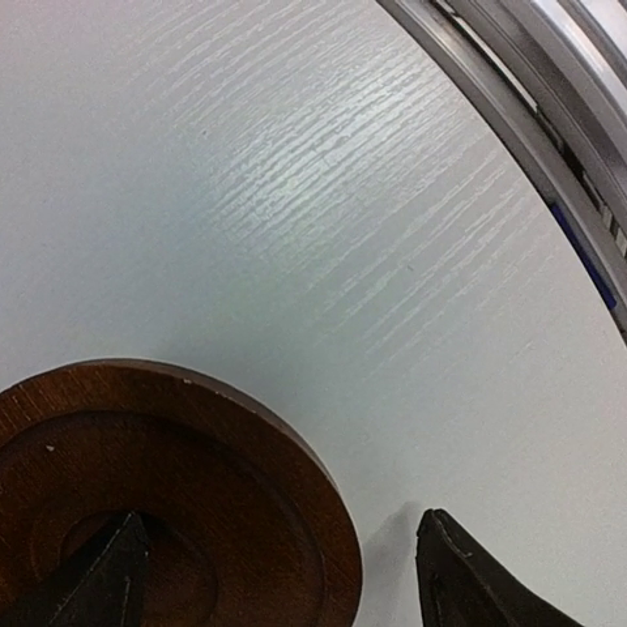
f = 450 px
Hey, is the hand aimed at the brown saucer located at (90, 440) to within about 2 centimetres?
no
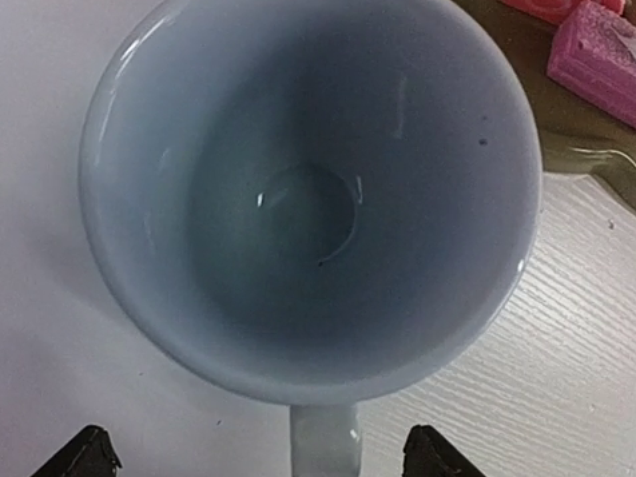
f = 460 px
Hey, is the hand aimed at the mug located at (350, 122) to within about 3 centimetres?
no
